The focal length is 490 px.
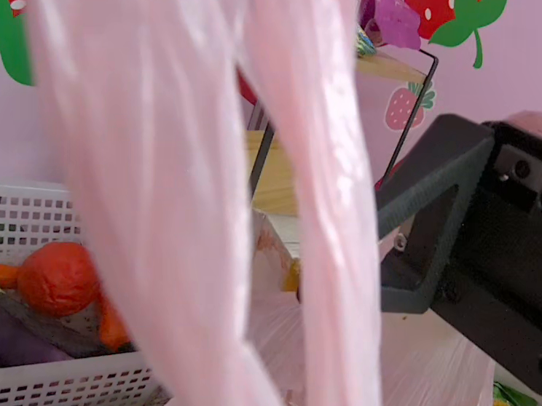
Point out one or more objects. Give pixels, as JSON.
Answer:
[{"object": "shelf", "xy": [393, 68]}]

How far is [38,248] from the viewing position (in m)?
0.547

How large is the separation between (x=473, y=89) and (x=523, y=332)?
0.632 meters

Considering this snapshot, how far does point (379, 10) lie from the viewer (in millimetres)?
511

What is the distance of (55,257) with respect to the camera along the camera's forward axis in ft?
1.739

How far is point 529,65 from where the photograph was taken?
650 millimetres

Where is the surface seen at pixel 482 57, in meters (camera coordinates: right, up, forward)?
(0.314, 0.200, 0.691)

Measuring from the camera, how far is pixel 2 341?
458mm

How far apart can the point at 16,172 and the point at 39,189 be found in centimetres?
9.2

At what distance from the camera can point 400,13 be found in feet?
1.801

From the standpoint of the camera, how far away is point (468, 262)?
16.7 centimetres

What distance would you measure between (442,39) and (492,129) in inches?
25.35

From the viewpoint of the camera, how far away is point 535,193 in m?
0.147

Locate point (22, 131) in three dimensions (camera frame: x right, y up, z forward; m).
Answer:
(-0.286, 0.077, 0.634)
